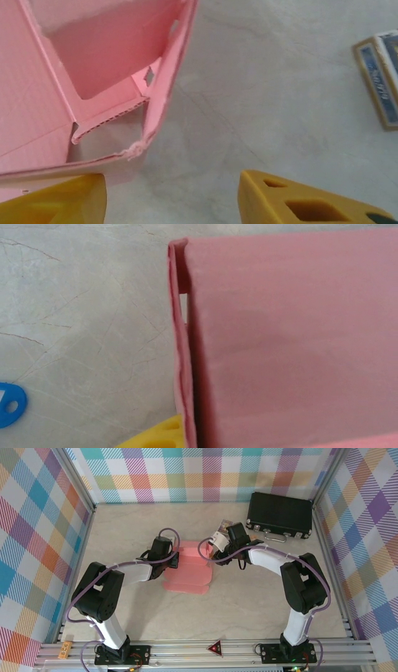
**Measure how far the card packet seen at (380,77) is from the gripper's fingertips.
Options: 8 centimeters | 30 centimeters | 15 centimeters**
15 centimeters

